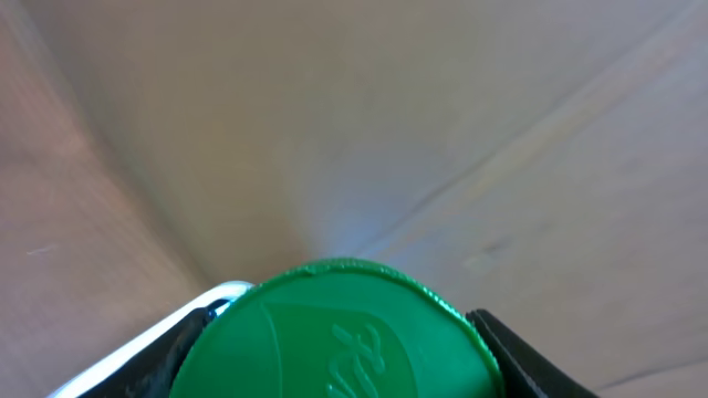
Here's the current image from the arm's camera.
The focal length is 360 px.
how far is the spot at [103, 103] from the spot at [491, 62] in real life It's about 377 millimeters.
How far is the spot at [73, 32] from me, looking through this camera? It's roughly 363 millimeters from the lens.
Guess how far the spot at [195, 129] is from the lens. Looks like 309 millimeters.
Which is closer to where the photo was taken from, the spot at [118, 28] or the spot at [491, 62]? It looks like the spot at [491, 62] is nearer.
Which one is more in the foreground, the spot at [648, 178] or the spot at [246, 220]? The spot at [648, 178] sits closer.
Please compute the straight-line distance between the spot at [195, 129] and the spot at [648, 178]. About 312 millimeters apart.
